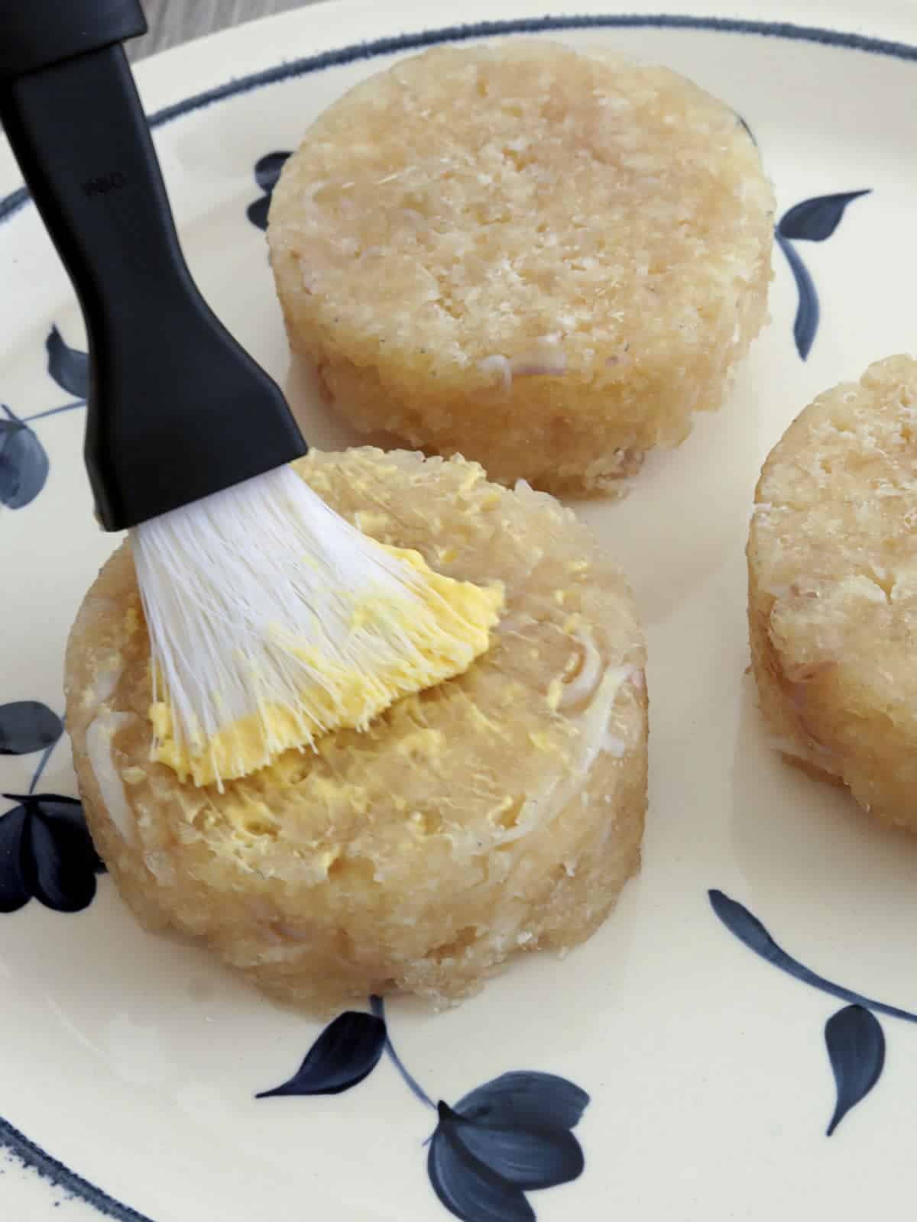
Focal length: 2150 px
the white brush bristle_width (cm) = 5.3
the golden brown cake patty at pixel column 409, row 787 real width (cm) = 9.1
